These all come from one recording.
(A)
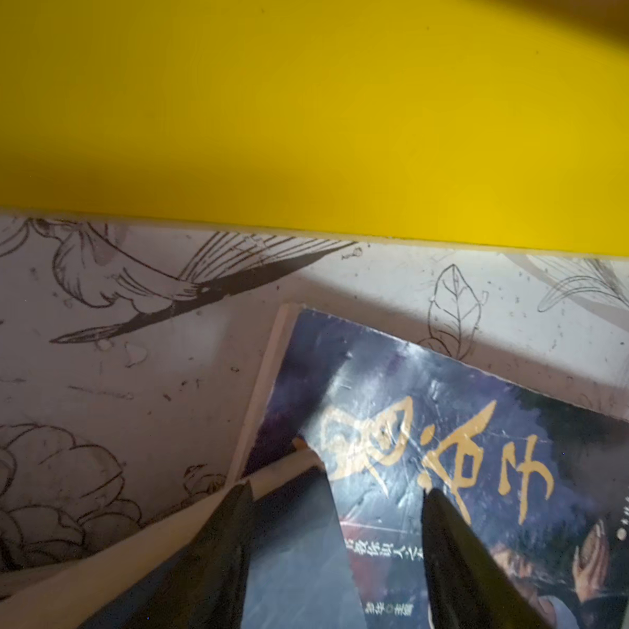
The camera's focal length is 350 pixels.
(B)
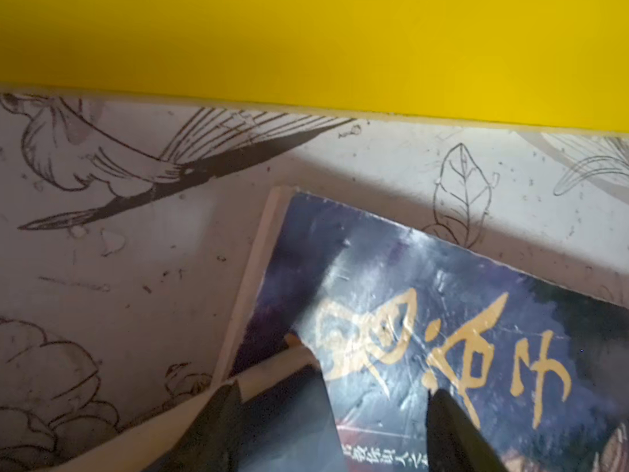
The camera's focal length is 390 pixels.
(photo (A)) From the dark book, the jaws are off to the left as seen in the photo.
